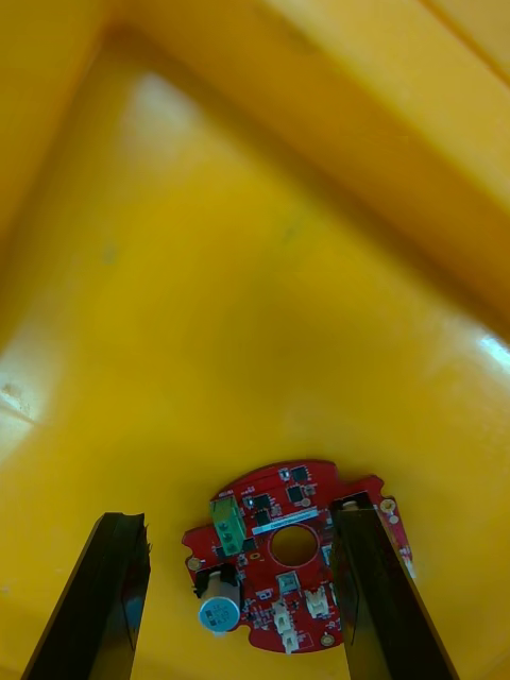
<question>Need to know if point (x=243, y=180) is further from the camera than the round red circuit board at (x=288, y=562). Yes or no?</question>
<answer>no</answer>
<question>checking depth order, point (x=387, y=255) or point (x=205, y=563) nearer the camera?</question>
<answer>point (x=387, y=255)</answer>
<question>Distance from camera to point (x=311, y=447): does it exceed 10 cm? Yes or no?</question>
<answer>yes</answer>
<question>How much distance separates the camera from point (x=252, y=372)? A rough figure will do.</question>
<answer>15 cm</answer>
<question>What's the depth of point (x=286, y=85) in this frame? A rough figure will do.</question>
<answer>9 cm</answer>
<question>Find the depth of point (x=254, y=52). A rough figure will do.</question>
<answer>9 cm</answer>
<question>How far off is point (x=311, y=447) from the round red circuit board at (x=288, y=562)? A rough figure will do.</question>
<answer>5 cm</answer>
